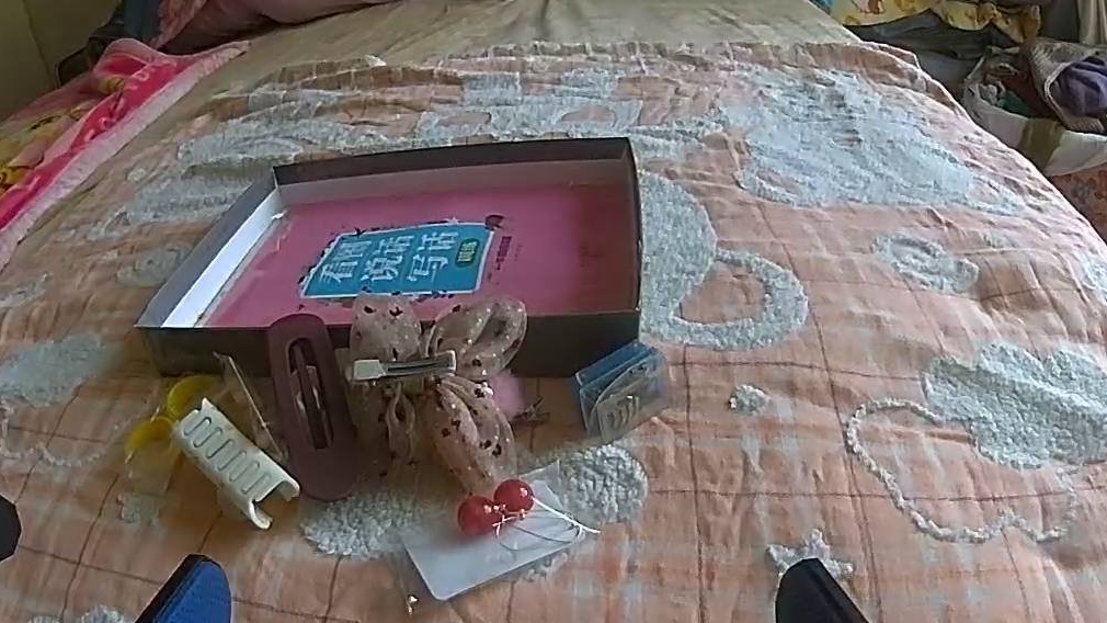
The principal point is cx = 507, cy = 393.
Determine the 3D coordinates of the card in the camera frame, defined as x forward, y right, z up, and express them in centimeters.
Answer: (26.8, -1.0, -7.4)
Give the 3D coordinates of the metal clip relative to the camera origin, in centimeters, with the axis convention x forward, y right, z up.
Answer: (29.6, -4.2, 0.5)
